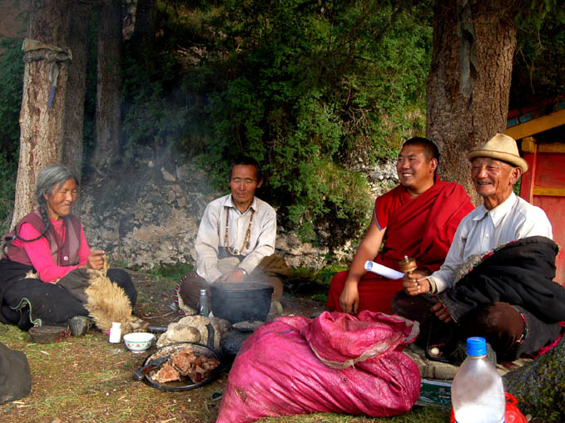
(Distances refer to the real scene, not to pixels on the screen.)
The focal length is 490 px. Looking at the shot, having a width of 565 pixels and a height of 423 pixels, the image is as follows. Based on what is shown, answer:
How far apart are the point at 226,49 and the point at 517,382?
7.26 meters

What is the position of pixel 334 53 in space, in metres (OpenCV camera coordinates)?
(0.58, -1.78, 5.52)

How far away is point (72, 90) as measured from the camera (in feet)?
25.1

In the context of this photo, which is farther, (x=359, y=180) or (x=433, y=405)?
(x=359, y=180)

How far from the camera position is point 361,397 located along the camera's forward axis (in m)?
2.51

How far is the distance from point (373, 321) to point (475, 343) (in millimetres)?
789

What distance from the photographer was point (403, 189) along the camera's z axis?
4206 millimetres

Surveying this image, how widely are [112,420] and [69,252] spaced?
231cm

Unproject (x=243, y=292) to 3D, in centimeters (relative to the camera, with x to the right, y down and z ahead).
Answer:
(-32, 66, 396)

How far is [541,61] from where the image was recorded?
660 cm

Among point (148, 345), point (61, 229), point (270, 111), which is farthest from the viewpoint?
point (270, 111)

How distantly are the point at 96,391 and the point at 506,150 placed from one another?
309 centimetres

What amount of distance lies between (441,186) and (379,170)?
168 inches

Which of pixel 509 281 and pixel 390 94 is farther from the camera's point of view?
pixel 390 94

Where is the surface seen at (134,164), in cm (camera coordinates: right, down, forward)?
(-262, -84, 869)

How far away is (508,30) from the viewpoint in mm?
4509

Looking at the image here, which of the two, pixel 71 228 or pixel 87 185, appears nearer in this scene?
pixel 71 228

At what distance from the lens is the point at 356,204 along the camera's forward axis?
7.95 metres

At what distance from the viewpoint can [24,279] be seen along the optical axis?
4.38 metres

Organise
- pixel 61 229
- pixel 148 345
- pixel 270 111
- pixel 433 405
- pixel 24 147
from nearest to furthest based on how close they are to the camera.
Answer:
pixel 433 405
pixel 148 345
pixel 61 229
pixel 24 147
pixel 270 111

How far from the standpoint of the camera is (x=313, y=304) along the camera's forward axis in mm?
6202

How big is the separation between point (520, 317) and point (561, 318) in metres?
0.36

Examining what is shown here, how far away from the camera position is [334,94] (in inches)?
316
